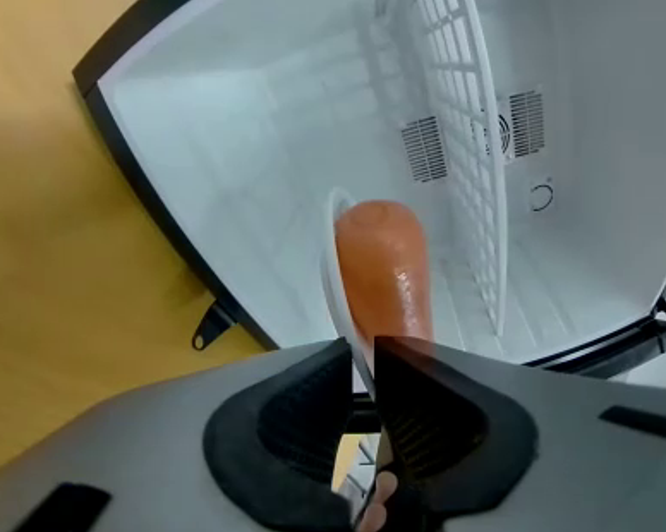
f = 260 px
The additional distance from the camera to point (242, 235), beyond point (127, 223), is 0.05 m.
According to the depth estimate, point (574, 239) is 0.29 m from the camera.
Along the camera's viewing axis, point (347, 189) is 0.36 m out.
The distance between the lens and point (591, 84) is 0.16 m.
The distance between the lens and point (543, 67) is 0.20 m.
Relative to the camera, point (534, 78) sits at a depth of 0.21 m.
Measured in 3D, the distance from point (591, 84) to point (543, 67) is 0.07 m.
